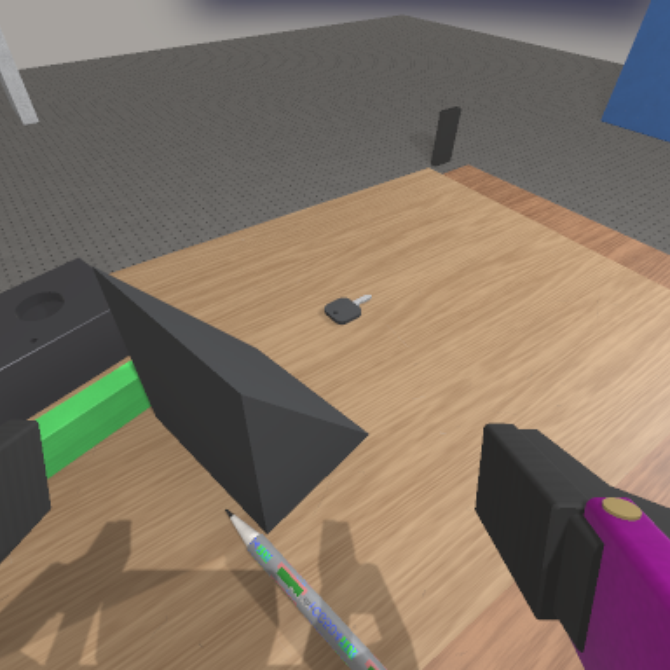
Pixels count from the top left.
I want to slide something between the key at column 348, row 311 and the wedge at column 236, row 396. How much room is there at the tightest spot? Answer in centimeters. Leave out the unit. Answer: 6.2
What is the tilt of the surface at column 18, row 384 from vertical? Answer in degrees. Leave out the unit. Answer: 0
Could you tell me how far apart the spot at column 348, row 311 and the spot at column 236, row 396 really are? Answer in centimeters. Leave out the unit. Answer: 21.3
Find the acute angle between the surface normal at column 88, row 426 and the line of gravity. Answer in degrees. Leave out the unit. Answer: 90
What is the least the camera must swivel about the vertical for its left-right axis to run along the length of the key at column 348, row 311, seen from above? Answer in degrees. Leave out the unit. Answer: 39
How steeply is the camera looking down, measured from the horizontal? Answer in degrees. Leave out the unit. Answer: 44
